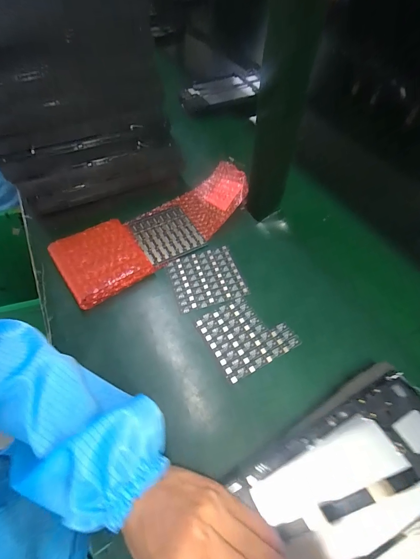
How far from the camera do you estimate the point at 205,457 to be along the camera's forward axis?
0.275 metres

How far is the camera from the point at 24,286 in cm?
80.7

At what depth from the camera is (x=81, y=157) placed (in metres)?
0.412

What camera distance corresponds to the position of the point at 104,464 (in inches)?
9.24

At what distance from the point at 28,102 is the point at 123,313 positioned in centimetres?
28.5

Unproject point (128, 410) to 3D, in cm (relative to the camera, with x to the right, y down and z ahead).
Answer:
(-7.2, 11.7, 25.6)

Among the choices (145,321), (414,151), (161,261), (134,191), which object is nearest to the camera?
(145,321)

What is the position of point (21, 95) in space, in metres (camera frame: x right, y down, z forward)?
(-0.225, -0.219, 0.344)

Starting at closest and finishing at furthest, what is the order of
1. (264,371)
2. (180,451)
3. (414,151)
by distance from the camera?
(180,451) → (264,371) → (414,151)

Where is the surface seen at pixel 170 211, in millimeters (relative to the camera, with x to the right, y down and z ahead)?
(-69, -118, 499)

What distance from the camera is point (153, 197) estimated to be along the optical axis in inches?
20.26

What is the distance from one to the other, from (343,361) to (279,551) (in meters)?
0.196

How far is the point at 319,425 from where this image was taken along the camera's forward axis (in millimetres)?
285

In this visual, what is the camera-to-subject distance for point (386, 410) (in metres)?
0.289

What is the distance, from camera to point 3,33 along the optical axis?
295 millimetres

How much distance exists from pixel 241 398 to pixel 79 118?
41.5cm

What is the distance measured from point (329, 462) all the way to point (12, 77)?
521 mm

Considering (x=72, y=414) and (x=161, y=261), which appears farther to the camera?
(x=161, y=261)

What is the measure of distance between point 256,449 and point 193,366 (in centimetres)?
11.1

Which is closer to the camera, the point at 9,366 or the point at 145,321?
the point at 9,366

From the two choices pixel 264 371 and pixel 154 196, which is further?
pixel 154 196

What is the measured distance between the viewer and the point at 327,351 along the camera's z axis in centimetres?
35.5

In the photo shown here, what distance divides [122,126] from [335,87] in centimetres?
88.8
